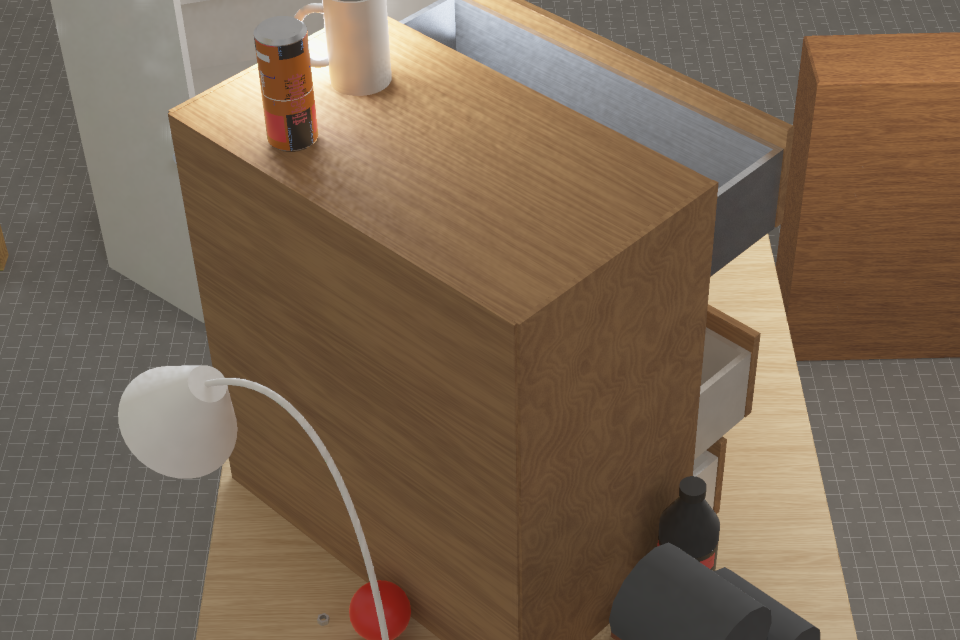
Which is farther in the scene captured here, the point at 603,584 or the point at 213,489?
the point at 213,489

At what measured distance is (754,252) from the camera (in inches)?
96.83

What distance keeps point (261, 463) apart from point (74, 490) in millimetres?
1070

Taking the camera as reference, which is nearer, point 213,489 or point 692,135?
point 692,135

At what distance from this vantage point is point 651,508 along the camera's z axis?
188.7cm

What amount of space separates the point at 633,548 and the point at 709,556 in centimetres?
8.8

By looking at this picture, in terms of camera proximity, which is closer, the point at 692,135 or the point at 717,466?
the point at 692,135

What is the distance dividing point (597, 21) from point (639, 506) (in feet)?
8.24

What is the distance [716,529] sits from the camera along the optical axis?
6.101 ft

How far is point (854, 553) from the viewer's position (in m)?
2.85

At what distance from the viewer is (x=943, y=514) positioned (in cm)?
291.1

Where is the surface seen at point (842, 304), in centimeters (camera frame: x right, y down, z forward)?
(68.2, -2.9, 311.8)

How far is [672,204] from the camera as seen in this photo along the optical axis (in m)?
1.63

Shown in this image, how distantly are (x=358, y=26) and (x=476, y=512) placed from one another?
520 millimetres

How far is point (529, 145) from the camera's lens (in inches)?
67.22

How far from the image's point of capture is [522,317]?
1.50 meters

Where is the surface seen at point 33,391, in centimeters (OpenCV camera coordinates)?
(-86.3, 13.8, 320.4)
